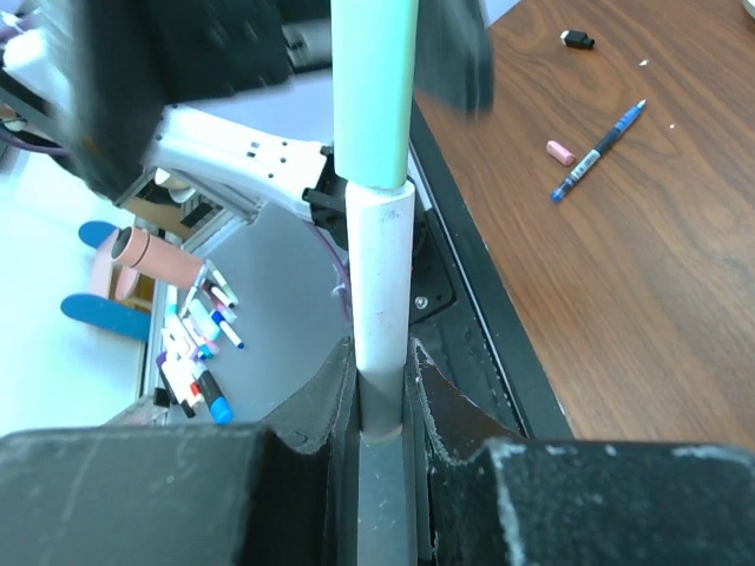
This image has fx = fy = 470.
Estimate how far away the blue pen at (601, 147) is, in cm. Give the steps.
Real size ≈ 12.1 cm
Edges: (553, 200), (645, 102)
Apparent size = √((645 − 553)² + (200 − 102)²) = 134 px
Depth = focal length × real size ÷ apparent size = 470 × 12.1 ÷ 134 = 42.4 cm
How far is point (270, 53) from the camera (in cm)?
14.5
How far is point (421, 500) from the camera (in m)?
0.064
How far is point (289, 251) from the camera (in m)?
0.681
